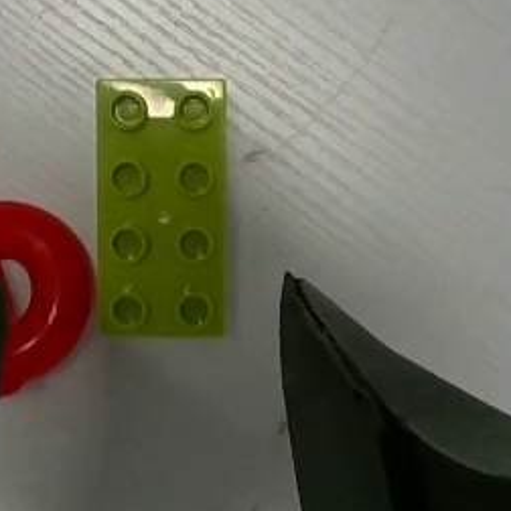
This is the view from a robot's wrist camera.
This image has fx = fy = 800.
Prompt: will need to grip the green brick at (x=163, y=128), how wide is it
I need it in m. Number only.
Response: 0.031

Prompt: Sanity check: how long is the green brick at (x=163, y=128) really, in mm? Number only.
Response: 62

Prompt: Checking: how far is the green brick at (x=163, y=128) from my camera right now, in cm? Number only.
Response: 19.1

